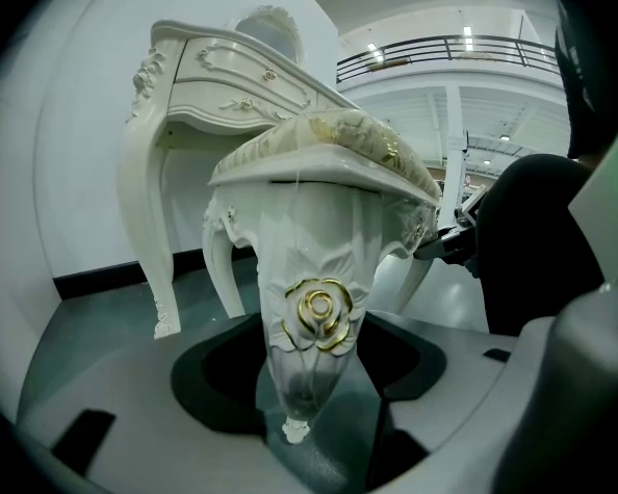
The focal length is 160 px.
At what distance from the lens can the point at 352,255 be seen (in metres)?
0.066

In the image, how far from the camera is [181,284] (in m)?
0.528

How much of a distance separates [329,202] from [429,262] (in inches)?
13.27

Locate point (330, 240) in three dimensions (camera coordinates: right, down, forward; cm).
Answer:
(0.9, -0.3, 6.4)

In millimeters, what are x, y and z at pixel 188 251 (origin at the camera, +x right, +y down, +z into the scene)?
(-519, 24, 581)

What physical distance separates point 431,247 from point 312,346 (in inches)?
12.13

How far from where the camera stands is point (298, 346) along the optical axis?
61mm

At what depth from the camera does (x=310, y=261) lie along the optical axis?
6.4 cm

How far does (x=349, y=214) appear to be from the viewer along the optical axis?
0.065 m

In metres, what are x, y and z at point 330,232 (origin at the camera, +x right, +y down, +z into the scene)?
(0.009, -0.006, 0.064)

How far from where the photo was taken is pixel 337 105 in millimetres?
448

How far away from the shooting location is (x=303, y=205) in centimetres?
6.3

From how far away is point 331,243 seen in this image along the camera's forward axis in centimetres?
6.4

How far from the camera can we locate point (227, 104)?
0.217 m
